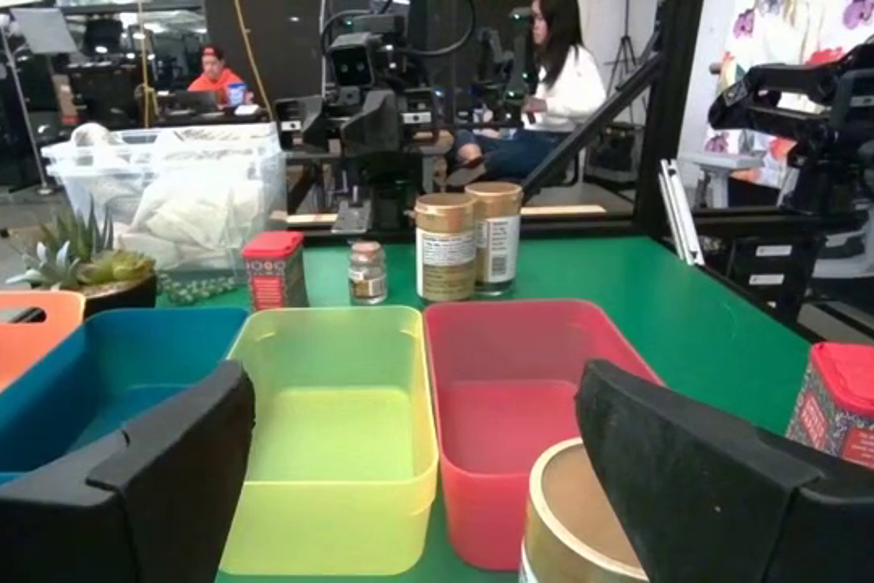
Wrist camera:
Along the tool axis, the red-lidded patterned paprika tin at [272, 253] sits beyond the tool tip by 38.5 cm.
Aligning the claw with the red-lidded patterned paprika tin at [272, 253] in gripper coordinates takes 10.0 cm to the left and 7.6 cm down.
